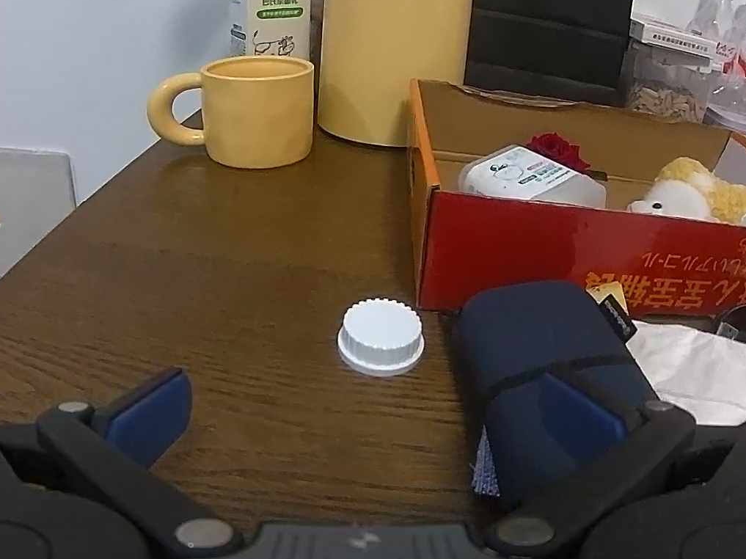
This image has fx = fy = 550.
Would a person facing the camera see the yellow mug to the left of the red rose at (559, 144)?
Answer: no
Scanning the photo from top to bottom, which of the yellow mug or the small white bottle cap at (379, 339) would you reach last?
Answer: the small white bottle cap
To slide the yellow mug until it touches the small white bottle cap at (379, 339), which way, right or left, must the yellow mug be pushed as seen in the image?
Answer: right
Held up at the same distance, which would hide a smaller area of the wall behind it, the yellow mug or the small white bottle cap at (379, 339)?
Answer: the small white bottle cap
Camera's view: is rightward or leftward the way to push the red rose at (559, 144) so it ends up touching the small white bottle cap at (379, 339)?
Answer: leftward
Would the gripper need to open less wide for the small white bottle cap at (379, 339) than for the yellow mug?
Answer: yes
